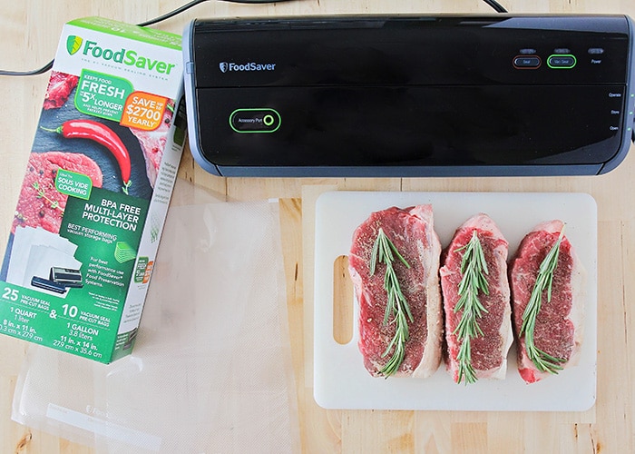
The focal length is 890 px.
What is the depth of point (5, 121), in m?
0.922
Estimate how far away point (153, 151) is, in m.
0.847
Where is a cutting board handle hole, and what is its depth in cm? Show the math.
Position in the image: (342, 301)
Edge pixels: (341, 255), (343, 344)
Apparent span = √((343 − 341)² + (344 − 255)²) = 89 px
Actual span ≈ 9.2 cm
Depth = focal length × actual span / apparent span = 890 × 9.2 / 89 = 92.0 cm
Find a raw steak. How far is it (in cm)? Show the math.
Position in the image: (412, 287)
Edge pixels: (395, 207), (403, 374)
Apparent span = √((403 − 395)² + (374 − 207)²) = 167 px
Actual span ≈ 16.4 cm
Depth = focal length × actual span / apparent span = 890 × 16.4 / 167 = 87.4 cm
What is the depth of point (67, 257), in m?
0.847
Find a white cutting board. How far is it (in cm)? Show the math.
Position in the image: (439, 388)
Edge pixels: (314, 320), (594, 292)
Apparent span = √((594 − 314)² + (320 − 292)²) = 281 px
Actual span ≈ 28.6 cm
Depth = focal length × actual span / apparent span = 890 × 28.6 / 281 = 90.6 cm
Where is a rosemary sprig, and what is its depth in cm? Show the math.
Position in the image: (471, 304)
Edge pixels: (465, 382), (474, 230)
Apparent span = √((474 − 465)² + (382 − 230)²) = 152 px
Actual span ≈ 14.6 cm
Depth = focal length × actual span / apparent span = 890 × 14.6 / 152 = 85.5 cm
